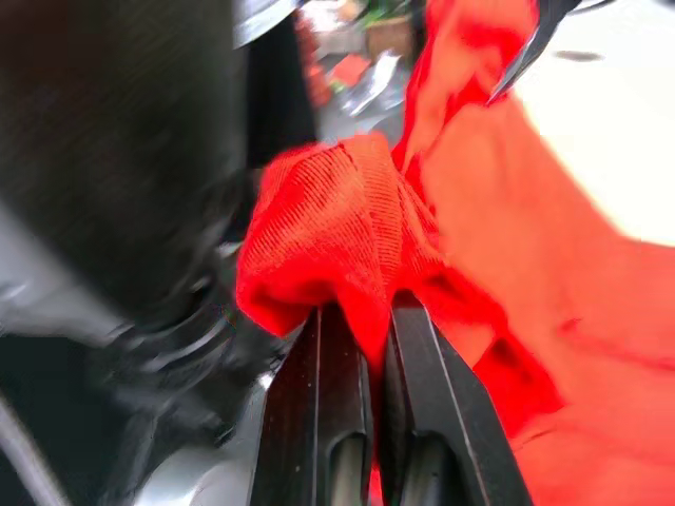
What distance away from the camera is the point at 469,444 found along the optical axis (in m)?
0.06

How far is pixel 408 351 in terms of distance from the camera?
0.07 meters

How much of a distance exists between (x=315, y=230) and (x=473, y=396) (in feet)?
0.12

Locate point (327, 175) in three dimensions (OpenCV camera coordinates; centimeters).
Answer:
(-0.2, -1.3, 7.3)

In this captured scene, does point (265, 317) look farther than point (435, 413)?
Yes

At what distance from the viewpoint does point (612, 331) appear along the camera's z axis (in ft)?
0.70

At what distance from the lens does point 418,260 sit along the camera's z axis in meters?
0.09

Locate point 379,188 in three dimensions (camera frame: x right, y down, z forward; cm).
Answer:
(0.8, -1.1, 7.4)

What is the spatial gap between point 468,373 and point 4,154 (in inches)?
4.28

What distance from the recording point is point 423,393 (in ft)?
0.20

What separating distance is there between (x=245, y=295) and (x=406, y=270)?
0.03 metres

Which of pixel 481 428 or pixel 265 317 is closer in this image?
pixel 481 428

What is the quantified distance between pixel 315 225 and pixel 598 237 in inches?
9.65

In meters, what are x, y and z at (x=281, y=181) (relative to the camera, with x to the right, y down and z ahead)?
(-0.010, -0.013, 0.077)

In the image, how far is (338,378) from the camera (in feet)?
0.20

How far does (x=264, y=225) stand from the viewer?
75 millimetres

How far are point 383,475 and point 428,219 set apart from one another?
5.5cm

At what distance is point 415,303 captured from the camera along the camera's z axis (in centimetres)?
7.2

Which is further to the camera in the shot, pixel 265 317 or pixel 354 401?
pixel 265 317

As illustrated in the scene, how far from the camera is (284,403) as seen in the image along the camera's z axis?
0.200 ft
